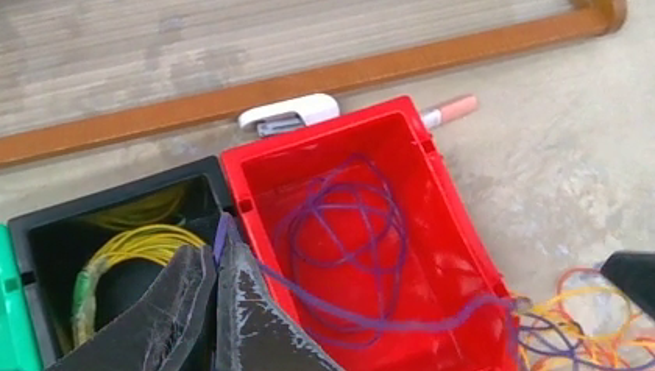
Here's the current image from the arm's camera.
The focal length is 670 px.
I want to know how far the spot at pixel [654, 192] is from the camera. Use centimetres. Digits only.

49.5

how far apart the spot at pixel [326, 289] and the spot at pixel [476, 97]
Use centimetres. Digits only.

18.3

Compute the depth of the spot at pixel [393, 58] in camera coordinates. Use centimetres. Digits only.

47.7

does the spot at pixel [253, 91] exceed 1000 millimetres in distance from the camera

No

